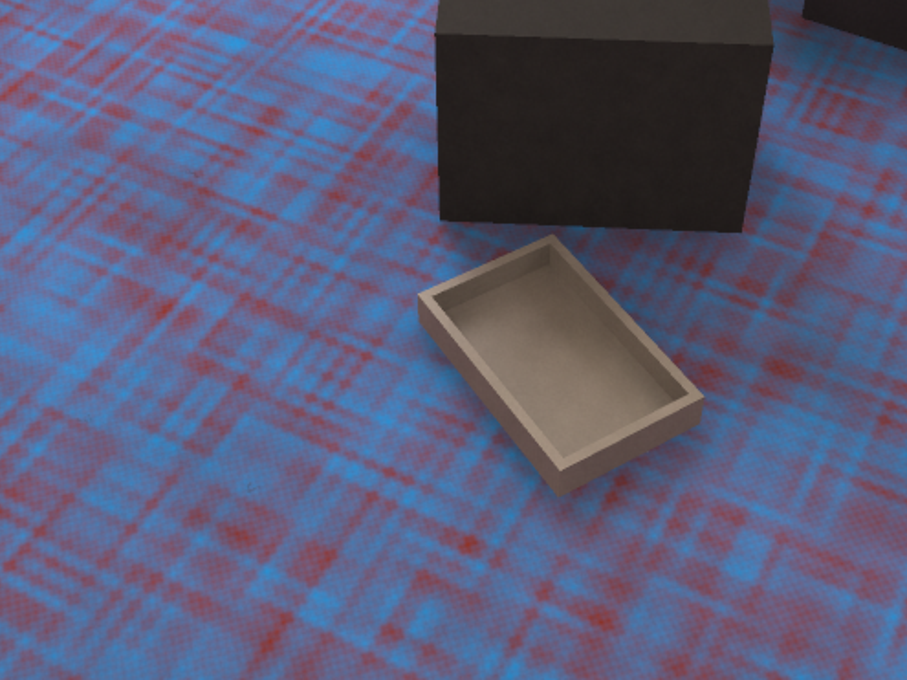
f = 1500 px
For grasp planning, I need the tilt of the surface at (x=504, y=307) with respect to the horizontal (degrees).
0

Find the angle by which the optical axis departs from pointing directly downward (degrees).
41

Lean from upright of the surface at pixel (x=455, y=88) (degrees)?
0

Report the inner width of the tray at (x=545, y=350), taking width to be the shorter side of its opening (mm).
37

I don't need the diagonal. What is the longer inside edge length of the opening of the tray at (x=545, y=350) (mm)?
62

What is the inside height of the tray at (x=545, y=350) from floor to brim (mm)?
8

